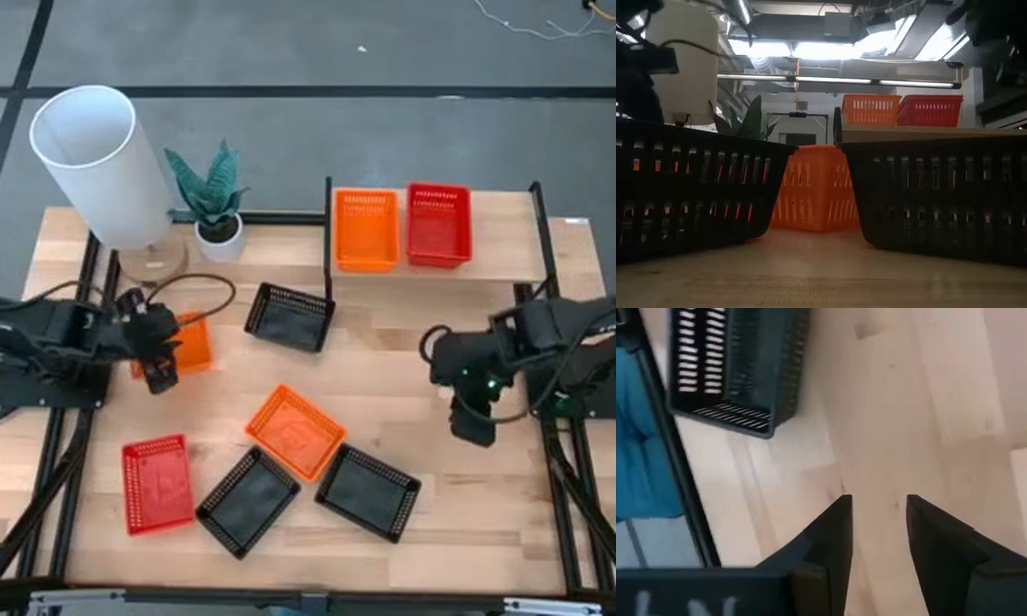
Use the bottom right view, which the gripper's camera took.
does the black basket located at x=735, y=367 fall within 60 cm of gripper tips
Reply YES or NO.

YES

